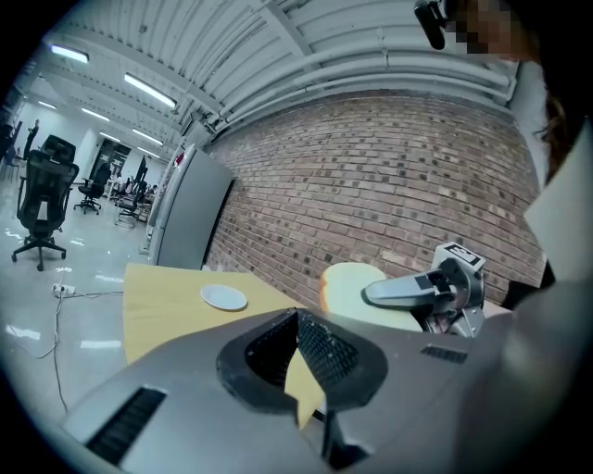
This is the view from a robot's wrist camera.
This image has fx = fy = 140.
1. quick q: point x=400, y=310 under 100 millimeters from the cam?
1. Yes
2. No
2
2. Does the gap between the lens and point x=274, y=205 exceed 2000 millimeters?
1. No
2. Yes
1
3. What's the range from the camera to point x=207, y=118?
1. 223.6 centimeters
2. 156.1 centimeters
1
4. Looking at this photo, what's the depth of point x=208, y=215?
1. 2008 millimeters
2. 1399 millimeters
2
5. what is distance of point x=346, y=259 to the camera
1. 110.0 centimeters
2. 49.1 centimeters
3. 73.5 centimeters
3
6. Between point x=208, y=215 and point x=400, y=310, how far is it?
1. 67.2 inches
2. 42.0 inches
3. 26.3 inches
1
